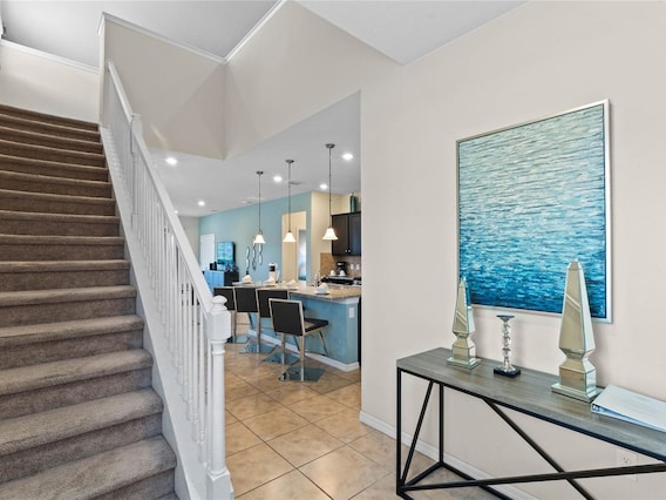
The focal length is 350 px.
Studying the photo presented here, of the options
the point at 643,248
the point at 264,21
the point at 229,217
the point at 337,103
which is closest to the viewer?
the point at 643,248

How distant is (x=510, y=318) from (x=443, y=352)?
50 cm

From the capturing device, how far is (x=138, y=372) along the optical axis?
202cm

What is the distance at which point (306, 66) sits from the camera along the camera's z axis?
3.21 metres

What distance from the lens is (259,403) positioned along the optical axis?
10.3 feet

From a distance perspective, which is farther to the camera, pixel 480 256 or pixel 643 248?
pixel 480 256

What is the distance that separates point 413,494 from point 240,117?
405 cm

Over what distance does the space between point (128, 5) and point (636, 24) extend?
5480mm

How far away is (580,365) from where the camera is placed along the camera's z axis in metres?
1.42

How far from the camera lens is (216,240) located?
10746 millimetres

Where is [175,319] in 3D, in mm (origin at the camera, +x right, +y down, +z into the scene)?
(-827, 367, 1891)

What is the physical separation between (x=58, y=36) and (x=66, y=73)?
1.61 ft

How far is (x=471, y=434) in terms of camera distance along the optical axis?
6.59 ft

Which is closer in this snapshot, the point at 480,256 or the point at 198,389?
the point at 198,389

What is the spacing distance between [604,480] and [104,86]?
534cm

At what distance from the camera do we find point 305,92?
3.22 meters

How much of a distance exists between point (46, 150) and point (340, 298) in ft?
10.2

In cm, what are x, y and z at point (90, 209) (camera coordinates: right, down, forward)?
(-198, -33, 297)

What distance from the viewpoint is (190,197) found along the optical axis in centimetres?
774

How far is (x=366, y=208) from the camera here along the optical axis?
107 inches

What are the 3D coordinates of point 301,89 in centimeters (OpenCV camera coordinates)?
(-28, -148, 327)

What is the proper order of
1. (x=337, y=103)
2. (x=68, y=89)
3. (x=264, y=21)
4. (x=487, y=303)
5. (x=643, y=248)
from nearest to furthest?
(x=643, y=248) < (x=487, y=303) < (x=337, y=103) < (x=264, y=21) < (x=68, y=89)
